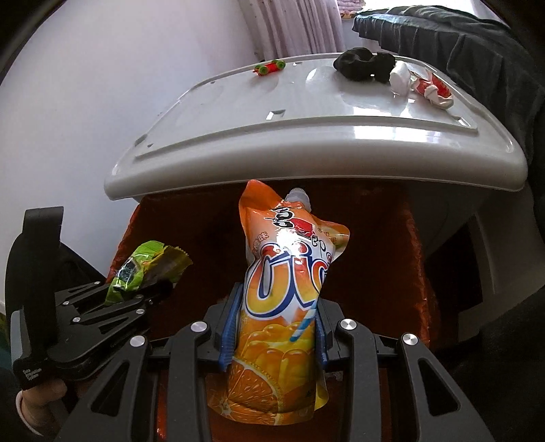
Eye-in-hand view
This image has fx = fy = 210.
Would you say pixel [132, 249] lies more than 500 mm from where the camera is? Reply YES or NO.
NO

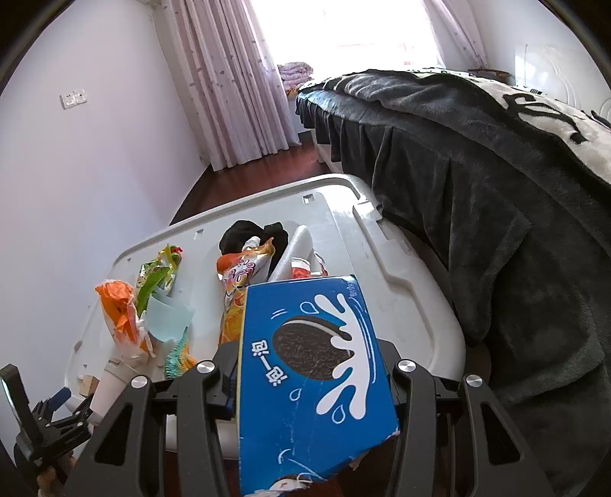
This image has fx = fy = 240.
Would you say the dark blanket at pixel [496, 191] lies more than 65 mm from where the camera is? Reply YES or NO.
YES

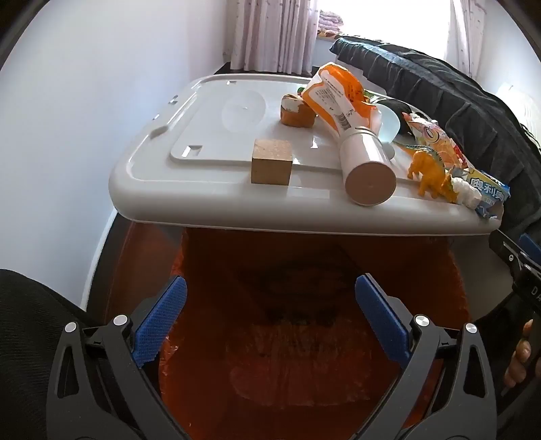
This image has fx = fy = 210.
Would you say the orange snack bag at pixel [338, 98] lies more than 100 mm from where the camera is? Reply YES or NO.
YES

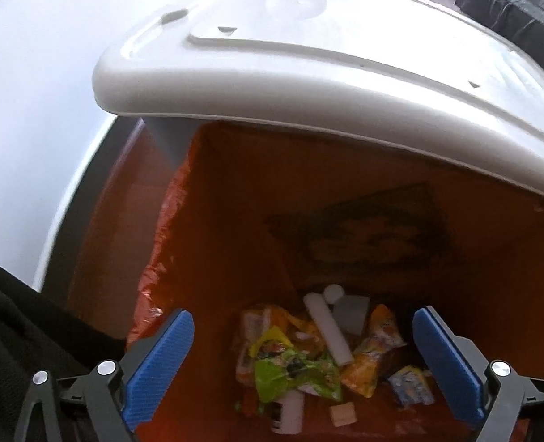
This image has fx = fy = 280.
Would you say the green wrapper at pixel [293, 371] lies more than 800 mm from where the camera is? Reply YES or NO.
NO

